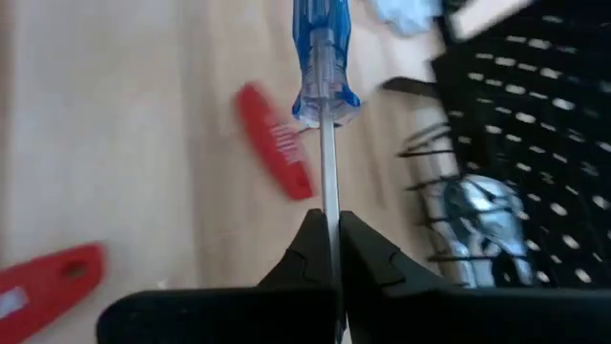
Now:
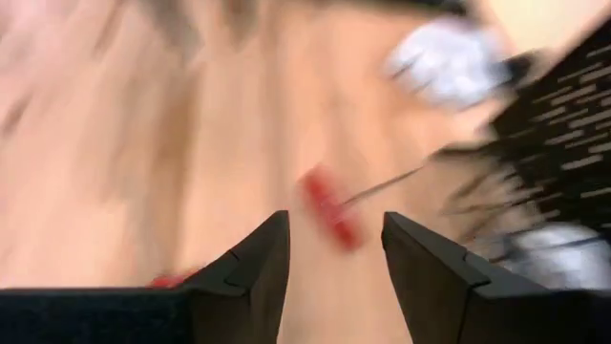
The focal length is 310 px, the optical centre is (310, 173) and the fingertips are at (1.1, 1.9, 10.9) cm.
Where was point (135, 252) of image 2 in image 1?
out of view
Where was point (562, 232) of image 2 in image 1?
[480, 184]
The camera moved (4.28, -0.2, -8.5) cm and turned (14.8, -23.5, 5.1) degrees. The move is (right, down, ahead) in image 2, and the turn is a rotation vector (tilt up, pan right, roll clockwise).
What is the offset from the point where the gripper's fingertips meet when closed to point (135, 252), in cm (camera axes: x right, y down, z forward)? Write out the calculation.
Same point in image 1: out of view, so can't triangulate
Estimated depth ≈ 22.0 cm
Right of the camera ≈ -12.6 cm
Down from the camera ≈ 5.7 cm
From the fingertips = (right, down, depth) - fingertips = (-12.6, 5.7, 22.0) - (1.1, 1.9, 10.9) = (-13.7, 3.8, 11.1) cm
Between the fingers? no
